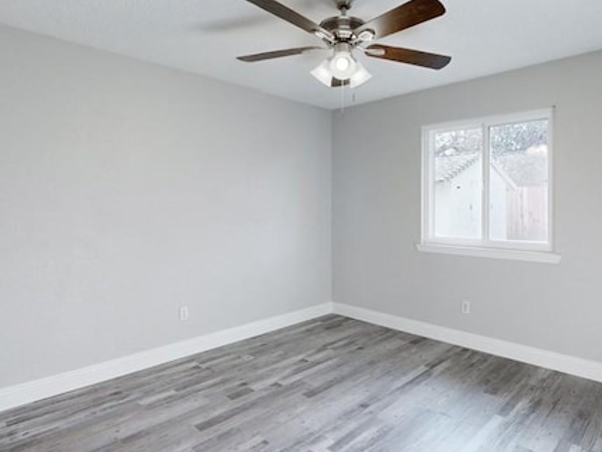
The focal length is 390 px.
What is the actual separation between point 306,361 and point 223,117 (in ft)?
7.94

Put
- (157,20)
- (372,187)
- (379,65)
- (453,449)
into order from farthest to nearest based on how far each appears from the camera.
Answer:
(372,187) > (379,65) > (157,20) > (453,449)

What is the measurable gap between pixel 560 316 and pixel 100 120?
403cm

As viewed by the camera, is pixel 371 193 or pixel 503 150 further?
pixel 371 193

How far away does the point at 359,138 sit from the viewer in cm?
460

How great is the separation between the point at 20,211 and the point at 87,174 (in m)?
0.49

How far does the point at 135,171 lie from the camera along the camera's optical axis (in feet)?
11.1

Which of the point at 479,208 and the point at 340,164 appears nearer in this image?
the point at 479,208

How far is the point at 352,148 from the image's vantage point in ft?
15.3

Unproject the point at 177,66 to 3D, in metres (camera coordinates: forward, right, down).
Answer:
(3.50, -1.07, -1.41)

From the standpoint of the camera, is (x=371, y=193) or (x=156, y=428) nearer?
(x=156, y=428)

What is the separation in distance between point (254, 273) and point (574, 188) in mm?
3060

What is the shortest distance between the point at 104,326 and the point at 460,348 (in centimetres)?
311

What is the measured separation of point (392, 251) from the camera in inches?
171

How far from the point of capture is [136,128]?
3368 mm

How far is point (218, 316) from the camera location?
12.9 ft

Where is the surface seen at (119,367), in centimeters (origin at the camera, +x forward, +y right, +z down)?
(335, -143, 112)

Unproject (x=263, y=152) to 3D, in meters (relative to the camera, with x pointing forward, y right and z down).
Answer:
(4.22, -0.39, -0.80)

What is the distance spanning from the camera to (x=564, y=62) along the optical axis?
2.96 metres

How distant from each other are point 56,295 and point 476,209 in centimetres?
360

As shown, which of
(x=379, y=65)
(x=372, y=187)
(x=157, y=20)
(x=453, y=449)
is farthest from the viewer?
(x=372, y=187)

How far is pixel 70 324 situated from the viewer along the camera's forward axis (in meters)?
3.13

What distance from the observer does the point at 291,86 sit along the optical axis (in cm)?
392
